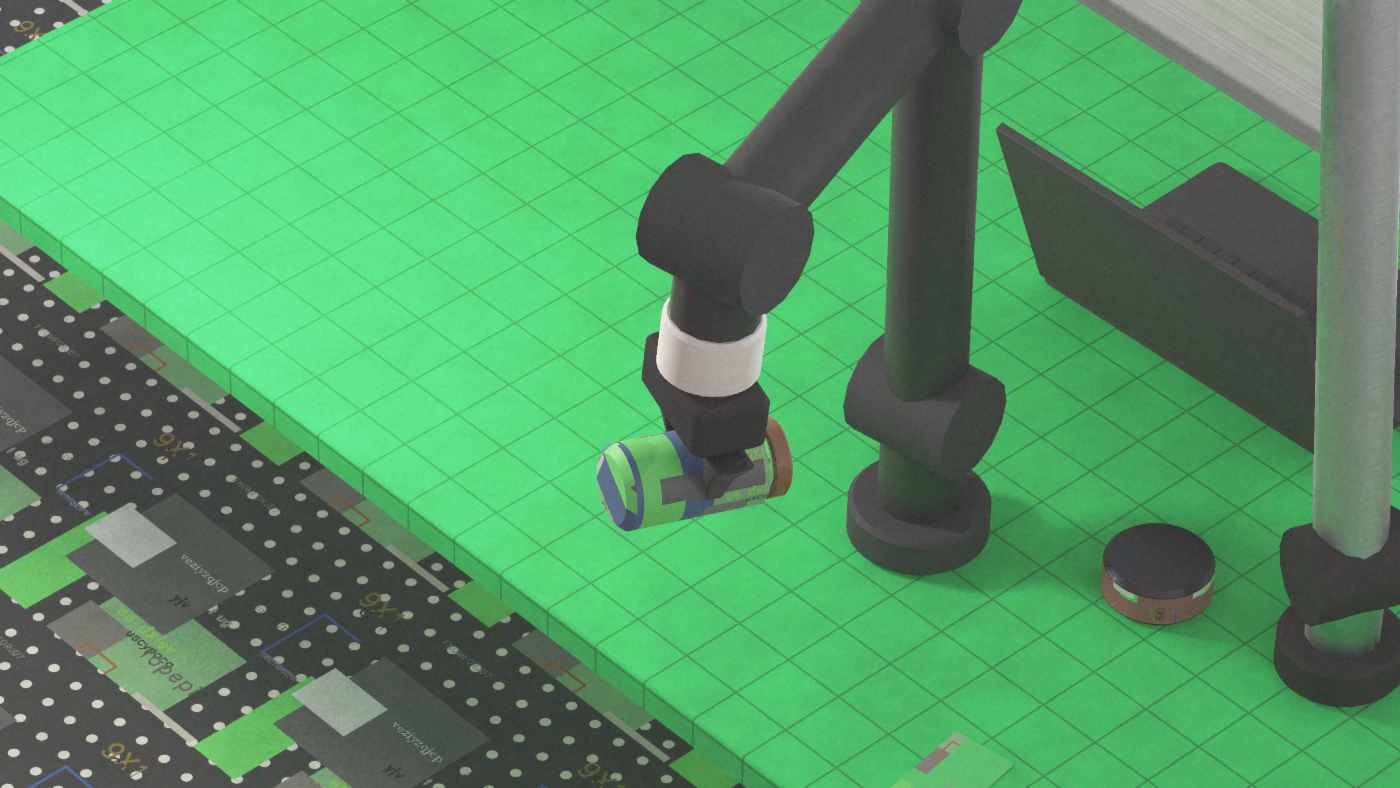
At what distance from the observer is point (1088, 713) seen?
4.431 m

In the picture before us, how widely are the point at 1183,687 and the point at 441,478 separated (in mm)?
602

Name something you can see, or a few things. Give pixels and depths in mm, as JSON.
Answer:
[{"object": "can", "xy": [1158, 574], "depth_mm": 4497}]

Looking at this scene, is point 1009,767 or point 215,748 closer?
point 1009,767

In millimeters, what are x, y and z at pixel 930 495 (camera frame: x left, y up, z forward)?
(-174, -77, 4517)

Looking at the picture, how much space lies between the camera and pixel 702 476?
421.8cm

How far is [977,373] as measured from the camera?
4.470m

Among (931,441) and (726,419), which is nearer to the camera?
(726,419)

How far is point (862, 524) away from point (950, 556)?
0.071 meters

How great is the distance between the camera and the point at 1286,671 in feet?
14.584

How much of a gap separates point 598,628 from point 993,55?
78.8 centimetres

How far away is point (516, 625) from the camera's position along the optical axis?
542.1 centimetres

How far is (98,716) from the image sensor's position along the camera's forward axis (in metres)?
5.320

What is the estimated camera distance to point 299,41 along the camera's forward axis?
5040 mm

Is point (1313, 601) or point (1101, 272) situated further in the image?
point (1101, 272)

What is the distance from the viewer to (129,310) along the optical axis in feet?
15.743

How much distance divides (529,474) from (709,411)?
49.4 cm

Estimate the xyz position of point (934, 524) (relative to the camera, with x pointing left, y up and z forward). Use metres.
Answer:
(-0.178, -0.099, 4.536)
